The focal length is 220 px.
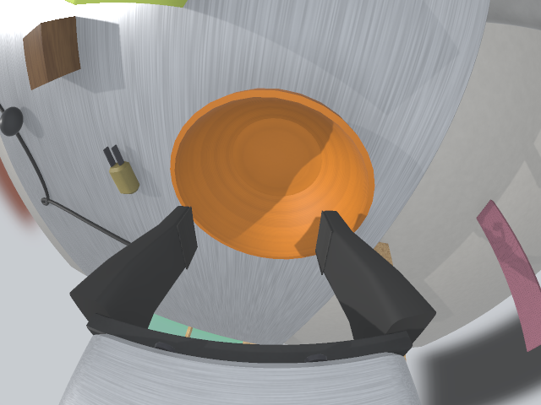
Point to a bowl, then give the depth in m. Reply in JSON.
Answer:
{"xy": [270, 171], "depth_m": 0.150}

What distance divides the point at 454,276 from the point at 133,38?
2582 mm

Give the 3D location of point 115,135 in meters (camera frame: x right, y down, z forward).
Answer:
(-0.134, -0.058, 0.151)

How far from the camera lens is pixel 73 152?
17.1 cm

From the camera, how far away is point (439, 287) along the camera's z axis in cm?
172.6

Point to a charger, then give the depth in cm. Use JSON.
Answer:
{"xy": [121, 172], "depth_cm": 15.9}

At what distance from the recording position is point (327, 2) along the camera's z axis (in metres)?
0.078

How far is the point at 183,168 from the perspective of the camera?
12.0 centimetres

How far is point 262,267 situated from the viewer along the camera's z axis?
241mm

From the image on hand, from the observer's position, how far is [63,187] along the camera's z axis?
0.218 m

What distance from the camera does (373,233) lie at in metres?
0.180

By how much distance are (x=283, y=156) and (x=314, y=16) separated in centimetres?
8.9

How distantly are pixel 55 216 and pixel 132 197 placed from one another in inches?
11.76

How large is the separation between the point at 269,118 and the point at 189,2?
89 millimetres

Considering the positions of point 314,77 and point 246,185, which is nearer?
point 314,77

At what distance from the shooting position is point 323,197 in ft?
0.483

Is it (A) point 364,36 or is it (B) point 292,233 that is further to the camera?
(B) point 292,233

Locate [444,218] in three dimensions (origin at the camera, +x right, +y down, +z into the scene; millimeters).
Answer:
(1166, 105, 1153)

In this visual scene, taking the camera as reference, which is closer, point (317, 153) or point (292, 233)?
point (317, 153)
